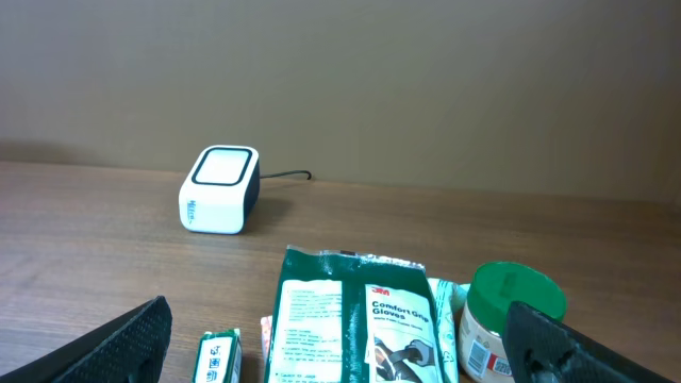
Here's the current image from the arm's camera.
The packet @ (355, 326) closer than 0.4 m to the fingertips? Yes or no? yes
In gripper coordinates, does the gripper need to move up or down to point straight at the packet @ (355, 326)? down
